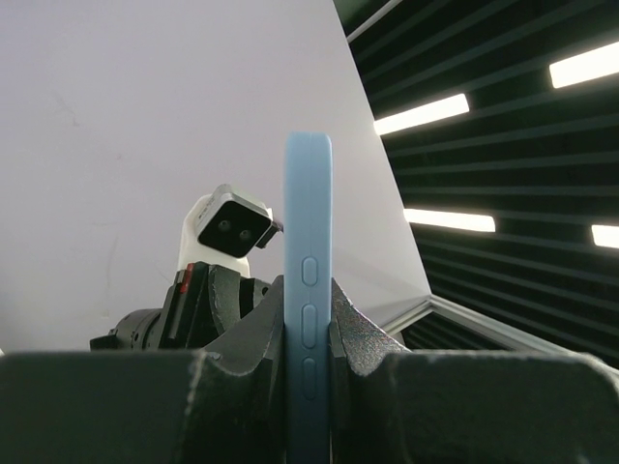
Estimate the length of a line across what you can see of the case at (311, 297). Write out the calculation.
Physical size ≈ 1.1 cm
Edges: (283, 297), (330, 297)
Size in pixels = 330 - 283 = 47 px
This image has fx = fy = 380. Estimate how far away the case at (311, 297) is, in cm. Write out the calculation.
Depth = focal length · physical size / size in pixels = 380 · 1.1 / 47 = 8.9 cm
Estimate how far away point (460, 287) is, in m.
3.196
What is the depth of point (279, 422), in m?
0.084
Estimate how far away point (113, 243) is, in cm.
78.1
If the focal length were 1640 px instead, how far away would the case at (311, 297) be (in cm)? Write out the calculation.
Depth = focal length · physical size / size in pixels = 1640 · 1.1 / 47 = 38.4 cm
